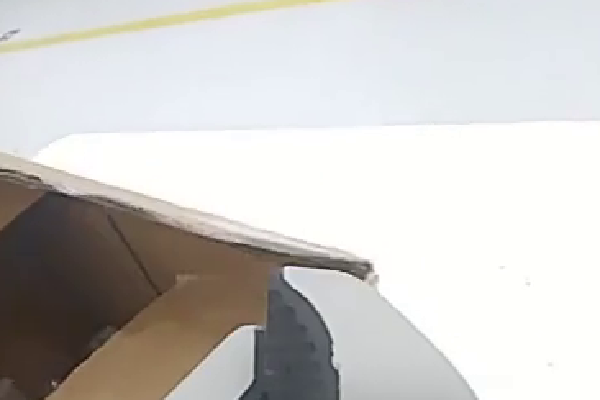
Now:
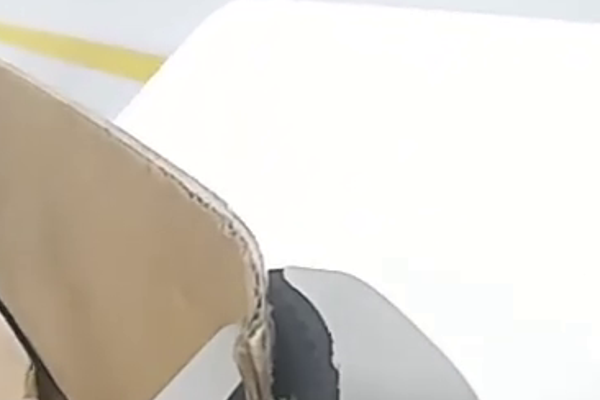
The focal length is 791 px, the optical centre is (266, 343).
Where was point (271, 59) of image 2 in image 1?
[98, 174]
